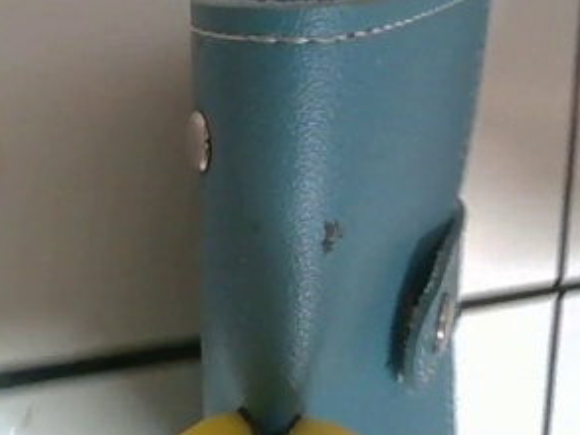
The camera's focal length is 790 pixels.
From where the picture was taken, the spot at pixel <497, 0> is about 18.2 centimetres away.
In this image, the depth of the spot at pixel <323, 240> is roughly 8.8 centimetres.
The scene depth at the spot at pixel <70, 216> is 11.6 centimetres.
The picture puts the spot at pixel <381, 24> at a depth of 8.7 centimetres.
